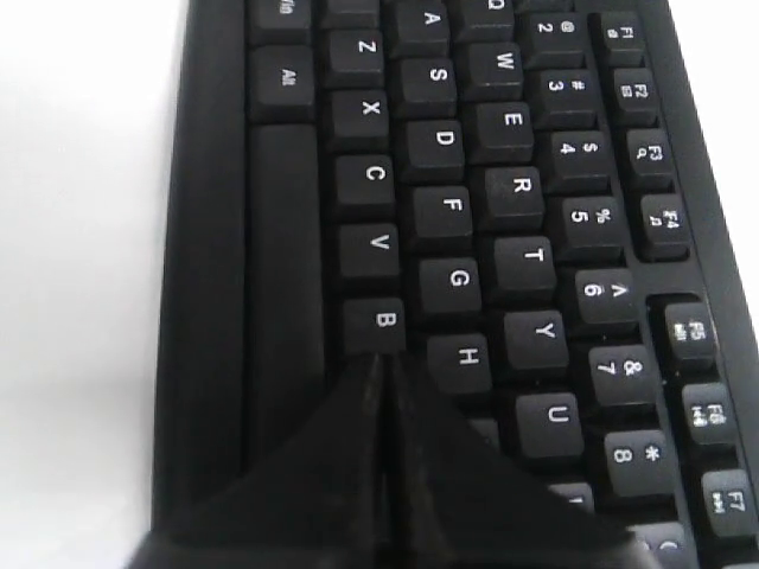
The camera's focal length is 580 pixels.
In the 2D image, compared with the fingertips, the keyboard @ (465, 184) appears higher.
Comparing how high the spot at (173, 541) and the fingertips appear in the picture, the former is lower.
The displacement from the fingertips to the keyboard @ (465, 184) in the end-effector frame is 2.1 cm to the right, 3.9 cm up and 4.8 cm forward.
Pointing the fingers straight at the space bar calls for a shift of 2.3 cm to the left and 1.5 cm up.
